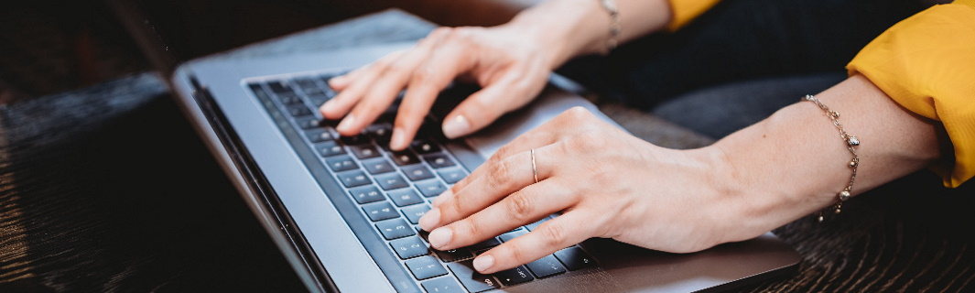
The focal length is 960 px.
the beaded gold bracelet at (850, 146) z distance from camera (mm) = 535
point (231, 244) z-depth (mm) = 515
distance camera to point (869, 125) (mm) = 535
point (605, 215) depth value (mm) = 501
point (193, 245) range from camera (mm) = 514
